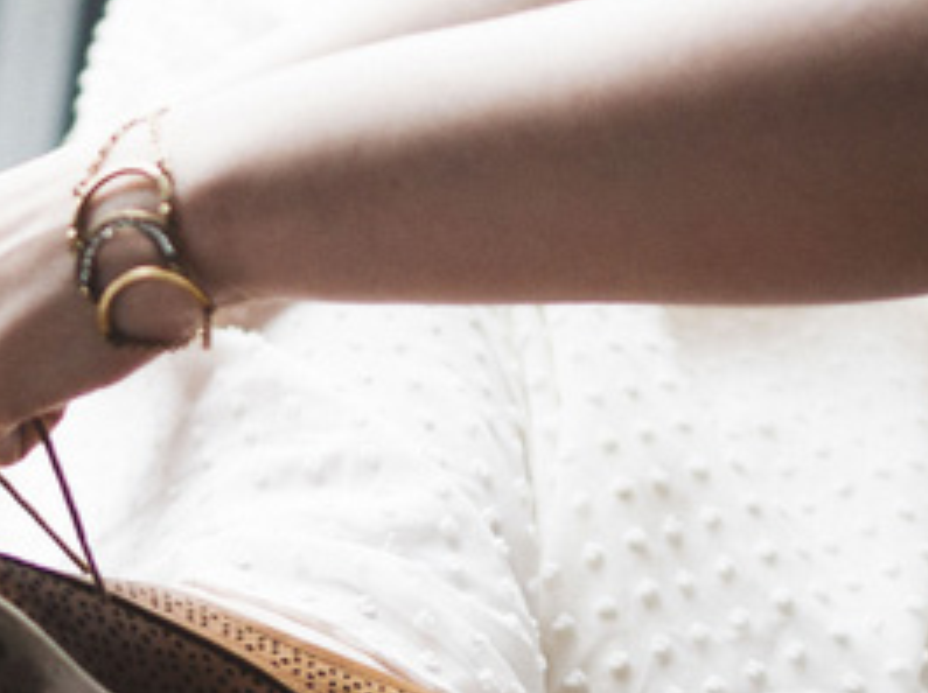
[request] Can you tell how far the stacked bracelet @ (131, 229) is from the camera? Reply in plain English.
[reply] In this image, the depth of the stacked bracelet @ (131, 229) is roughly 93.3 centimeters.
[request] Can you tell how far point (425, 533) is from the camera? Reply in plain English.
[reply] In this image, the depth of point (425, 533) is roughly 96.0 centimeters.
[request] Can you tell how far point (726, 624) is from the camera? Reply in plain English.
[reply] In this image, the depth of point (726, 624) is roughly 100.1 centimeters.
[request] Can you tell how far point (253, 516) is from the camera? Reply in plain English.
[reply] In this image, the depth of point (253, 516) is roughly 98.0 centimeters.
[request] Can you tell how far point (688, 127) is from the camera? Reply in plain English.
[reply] In this image, the depth of point (688, 127) is roughly 89.2 centimeters.
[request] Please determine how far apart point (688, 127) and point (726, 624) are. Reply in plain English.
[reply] As the crow flies, point (688, 127) to point (726, 624) is 17.0 centimeters.
